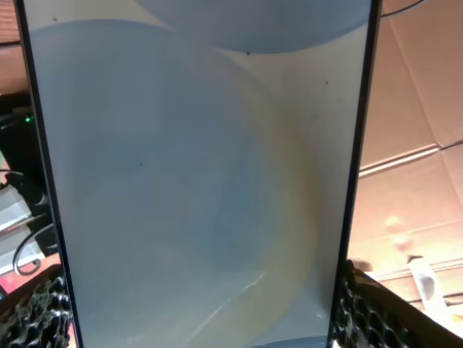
<question>distance camera the phone located at column 200, row 163
Give it in centimetres. No need to be exact. Use a full sentence.</question>
<answer>Relative to the camera, the phone located at column 200, row 163 sits at a depth of 8 cm.</answer>
<question>In end-effector terms, how much left/right and up/down until the tool tip points at the phone located at column 200, row 163 (centimetres)? No need to be exact. Use a full sentence.</question>
<answer>The in-plane displacement between the gripper axis and the phone located at column 200, row 163 amounts to 0 cm to the left and 4 cm up.</answer>
